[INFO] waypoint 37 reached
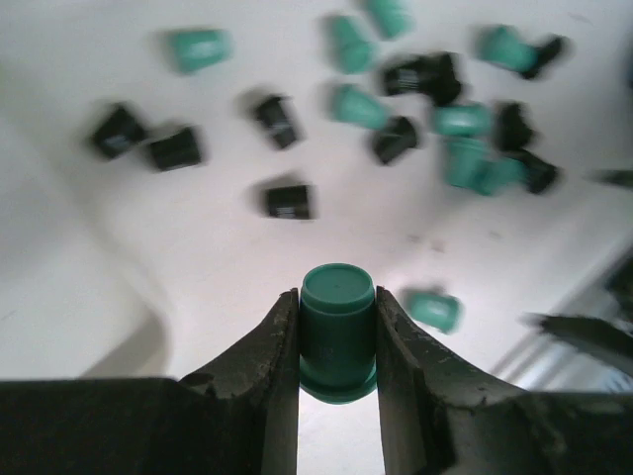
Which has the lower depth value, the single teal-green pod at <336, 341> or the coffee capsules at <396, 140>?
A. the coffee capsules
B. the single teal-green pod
B

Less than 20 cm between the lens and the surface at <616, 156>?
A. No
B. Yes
A

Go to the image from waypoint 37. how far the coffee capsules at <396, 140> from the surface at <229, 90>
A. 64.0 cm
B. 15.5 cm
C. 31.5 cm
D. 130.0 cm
B

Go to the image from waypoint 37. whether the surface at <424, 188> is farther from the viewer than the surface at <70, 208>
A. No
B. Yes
B

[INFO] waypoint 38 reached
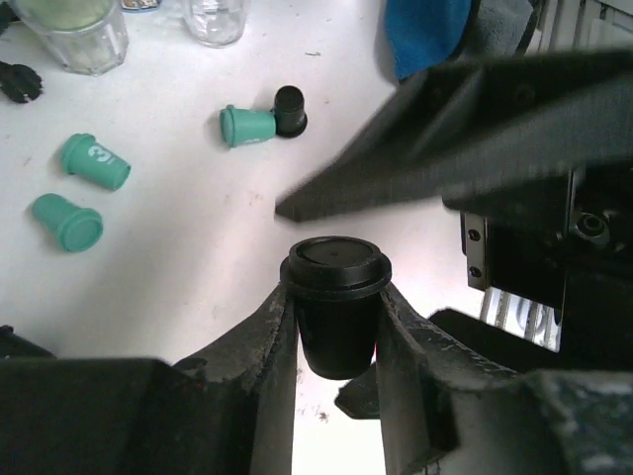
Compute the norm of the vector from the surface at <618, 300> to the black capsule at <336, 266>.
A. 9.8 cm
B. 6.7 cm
A

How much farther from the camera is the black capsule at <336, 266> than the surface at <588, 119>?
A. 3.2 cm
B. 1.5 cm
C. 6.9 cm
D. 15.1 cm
A

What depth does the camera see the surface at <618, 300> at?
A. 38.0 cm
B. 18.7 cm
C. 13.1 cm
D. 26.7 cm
C

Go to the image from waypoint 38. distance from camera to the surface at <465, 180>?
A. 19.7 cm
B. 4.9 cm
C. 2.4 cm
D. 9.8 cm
D

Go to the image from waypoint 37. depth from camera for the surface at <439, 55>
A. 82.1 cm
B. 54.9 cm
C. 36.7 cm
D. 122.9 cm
C

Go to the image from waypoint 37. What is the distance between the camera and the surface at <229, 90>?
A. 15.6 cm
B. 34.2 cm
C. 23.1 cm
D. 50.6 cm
B

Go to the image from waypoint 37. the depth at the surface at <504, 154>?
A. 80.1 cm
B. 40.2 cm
B

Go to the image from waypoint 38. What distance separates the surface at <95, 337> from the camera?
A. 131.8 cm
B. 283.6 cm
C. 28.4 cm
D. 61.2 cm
C

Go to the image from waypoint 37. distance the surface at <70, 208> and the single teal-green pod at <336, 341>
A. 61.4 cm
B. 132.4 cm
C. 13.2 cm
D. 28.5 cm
D

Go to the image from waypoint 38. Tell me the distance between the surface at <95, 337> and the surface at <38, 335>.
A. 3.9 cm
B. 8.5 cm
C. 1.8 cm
A

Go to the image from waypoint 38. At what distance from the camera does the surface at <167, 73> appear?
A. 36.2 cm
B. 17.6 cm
A

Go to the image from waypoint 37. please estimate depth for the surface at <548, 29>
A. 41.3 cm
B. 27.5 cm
A

